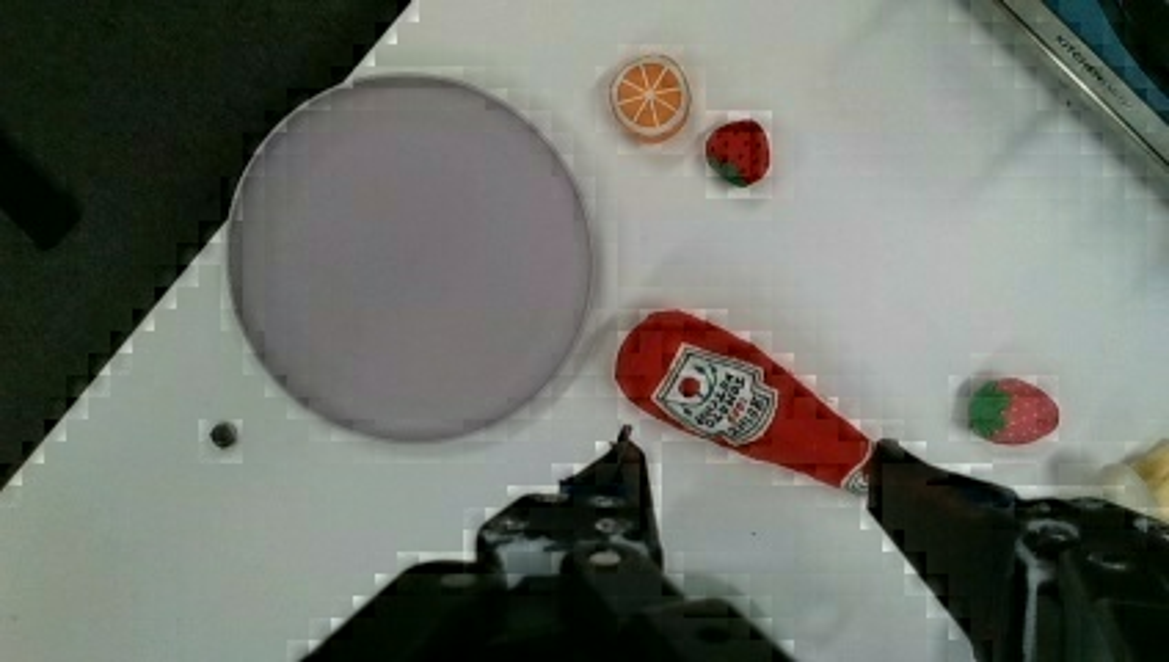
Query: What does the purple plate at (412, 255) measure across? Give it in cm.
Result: 23.3cm
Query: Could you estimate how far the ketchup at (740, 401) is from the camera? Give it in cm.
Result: 53.9cm
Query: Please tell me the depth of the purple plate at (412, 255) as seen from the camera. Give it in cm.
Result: 56.4cm
